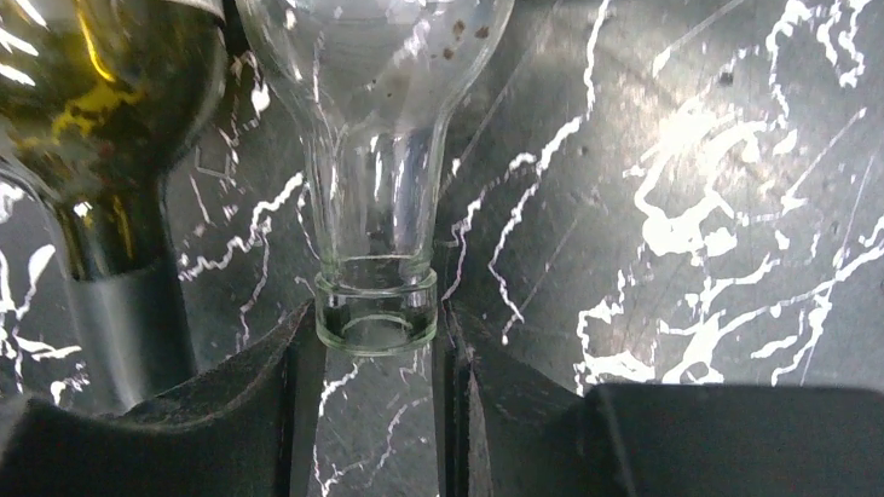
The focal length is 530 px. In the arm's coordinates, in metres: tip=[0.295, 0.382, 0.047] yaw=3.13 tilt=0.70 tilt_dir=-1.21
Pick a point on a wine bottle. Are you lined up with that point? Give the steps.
Wine bottle: at (64, 40)
Where the gripper would land, going straight down: (381, 310)
Gap right in the image ≈ -0.052 m
Gap up in the image ≈ 0.068 m
Image right, in the arm's axes = (cos(yaw), sin(yaw)) = (cos(3.13), sin(3.13)) = (-1.000, 0.012)
Image up, in the arm's axes = (-sin(yaw), cos(yaw)) = (-0.012, -1.000)
Move = gap right × image right + gap up × image up = -0.052 × (-1.000, 0.012) + 0.068 × (-0.012, -1.000) = (0.051, -0.069) m
Target = tip + move = (0.295, 0.382) + (0.051, -0.069) = (0.346, 0.313) m
Distance to move = √(0.051² + (-0.069)²) = 0.086 m
Lined up (within 0.02 m)? 0.086 ≥ 0.02, so no
